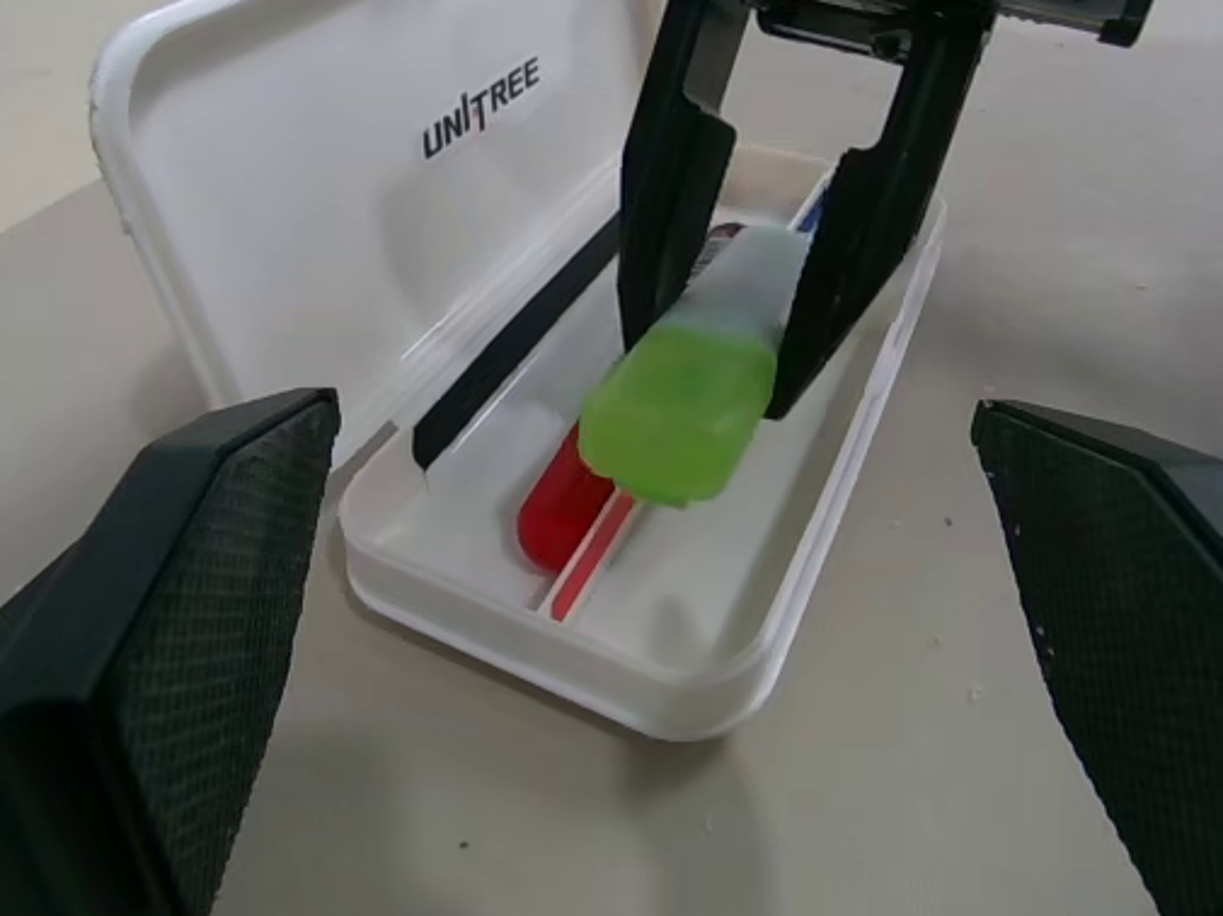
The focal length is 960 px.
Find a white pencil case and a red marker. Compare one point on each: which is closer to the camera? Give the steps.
White pencil case: pixel (618, 665), depth ≈ 15.5 cm
Red marker: pixel (553, 505), depth ≈ 19.1 cm
Comparison: 15.5 < 19.1
Answer: white pencil case
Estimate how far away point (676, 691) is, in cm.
15.4
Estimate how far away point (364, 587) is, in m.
0.18
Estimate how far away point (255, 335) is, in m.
0.18
